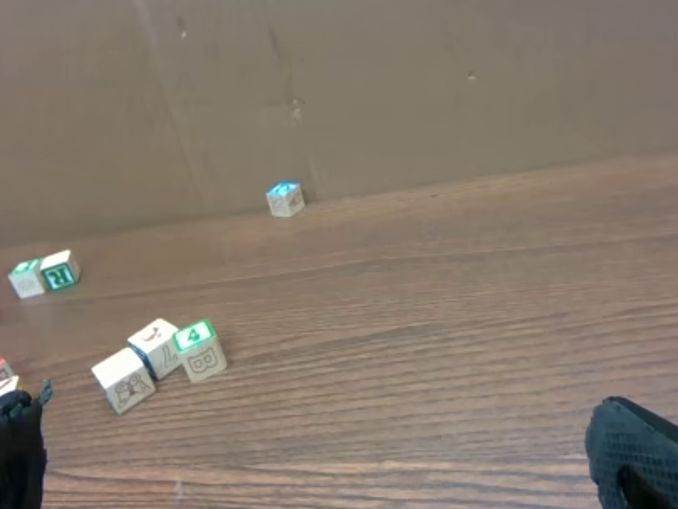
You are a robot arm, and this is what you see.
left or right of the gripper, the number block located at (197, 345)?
Should be left.
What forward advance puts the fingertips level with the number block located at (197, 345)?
9.8 inches along the approach axis.
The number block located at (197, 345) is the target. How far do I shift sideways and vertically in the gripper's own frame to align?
You'd move 3.8 inches left and 6.8 inches down.
